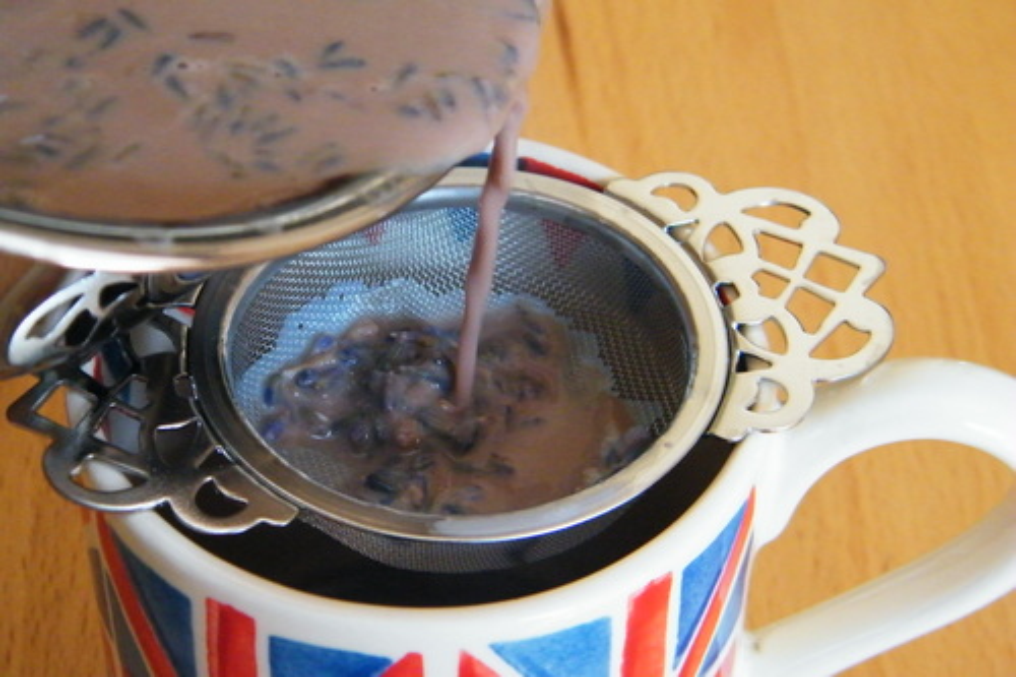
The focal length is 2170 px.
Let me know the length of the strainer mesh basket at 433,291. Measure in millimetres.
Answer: 64 millimetres
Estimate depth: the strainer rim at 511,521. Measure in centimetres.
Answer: 26.2 centimetres
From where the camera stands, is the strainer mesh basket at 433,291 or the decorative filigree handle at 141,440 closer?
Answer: the decorative filigree handle
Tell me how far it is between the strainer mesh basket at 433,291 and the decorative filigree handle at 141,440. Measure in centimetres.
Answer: 8.0 centimetres
